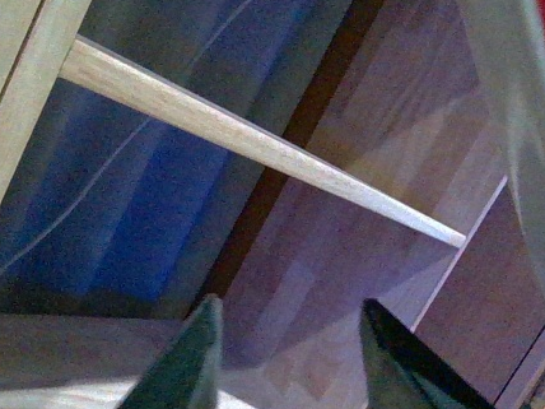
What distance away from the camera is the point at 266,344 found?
795 mm

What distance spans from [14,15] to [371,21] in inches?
26.98

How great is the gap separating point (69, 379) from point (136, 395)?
1.792ft

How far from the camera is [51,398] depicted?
50.3 centimetres

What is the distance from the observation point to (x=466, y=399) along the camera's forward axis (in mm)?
71

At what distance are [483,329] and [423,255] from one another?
144mm

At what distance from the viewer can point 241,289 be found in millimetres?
845

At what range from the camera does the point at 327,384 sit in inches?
28.55

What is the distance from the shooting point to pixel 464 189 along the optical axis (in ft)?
2.12

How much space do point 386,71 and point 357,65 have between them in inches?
2.15

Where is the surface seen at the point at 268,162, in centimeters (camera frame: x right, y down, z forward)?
(-0.3, -2.6, 32.3)

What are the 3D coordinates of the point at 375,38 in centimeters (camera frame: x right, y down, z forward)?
(15.4, -25.0, 77.8)

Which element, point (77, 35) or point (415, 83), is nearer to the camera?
point (77, 35)

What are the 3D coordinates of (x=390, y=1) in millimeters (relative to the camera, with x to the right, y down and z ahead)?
(177, -305, 774)

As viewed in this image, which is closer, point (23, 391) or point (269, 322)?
point (23, 391)

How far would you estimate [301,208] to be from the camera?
0.80 metres

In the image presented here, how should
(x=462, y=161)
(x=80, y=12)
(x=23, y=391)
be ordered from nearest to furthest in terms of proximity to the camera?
(x=80, y=12), (x=23, y=391), (x=462, y=161)

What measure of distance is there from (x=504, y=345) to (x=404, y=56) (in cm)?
42.0

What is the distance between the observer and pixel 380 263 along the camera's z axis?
2.307 ft

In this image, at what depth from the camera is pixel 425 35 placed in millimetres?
726

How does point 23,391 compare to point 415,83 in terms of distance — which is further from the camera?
point 415,83

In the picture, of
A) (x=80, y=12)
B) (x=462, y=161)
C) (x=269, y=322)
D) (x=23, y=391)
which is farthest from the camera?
(x=269, y=322)

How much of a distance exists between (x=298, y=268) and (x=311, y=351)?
124 mm
